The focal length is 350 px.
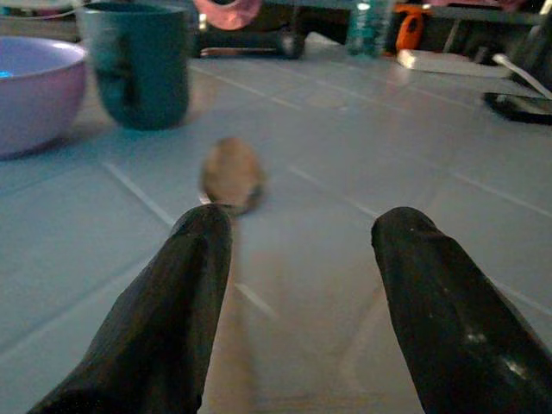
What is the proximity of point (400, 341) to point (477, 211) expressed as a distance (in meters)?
0.159

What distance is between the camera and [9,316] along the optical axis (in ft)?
0.428

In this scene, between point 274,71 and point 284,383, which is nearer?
point 284,383

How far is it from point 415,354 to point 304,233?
10.4cm

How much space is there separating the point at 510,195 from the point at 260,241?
0.569ft

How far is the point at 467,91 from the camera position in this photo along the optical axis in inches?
18.09

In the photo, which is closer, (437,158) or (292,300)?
(292,300)

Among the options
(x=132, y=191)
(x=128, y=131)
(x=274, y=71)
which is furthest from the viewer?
(x=274, y=71)

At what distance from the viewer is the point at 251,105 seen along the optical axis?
348 mm

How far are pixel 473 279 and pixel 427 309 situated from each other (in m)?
0.011

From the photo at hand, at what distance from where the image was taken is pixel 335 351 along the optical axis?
0.123 metres

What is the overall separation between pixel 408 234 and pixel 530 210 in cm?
18.1

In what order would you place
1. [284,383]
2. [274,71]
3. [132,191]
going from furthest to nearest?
[274,71] > [132,191] > [284,383]

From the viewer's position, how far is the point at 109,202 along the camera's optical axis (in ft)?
0.637

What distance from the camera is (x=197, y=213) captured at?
8.8cm

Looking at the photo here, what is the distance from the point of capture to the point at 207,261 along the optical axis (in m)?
0.073

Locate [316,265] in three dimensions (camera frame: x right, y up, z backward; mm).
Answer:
(18, -28, -156)

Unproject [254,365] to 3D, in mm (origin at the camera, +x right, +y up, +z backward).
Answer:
(-7, -55, -117)

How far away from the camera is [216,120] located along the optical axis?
0.303 m

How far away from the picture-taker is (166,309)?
0.060 m

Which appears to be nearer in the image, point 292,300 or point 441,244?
point 441,244

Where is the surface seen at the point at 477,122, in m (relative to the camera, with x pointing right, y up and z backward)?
(0.210, 0.084, -0.362)

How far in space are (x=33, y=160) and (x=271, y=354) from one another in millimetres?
210
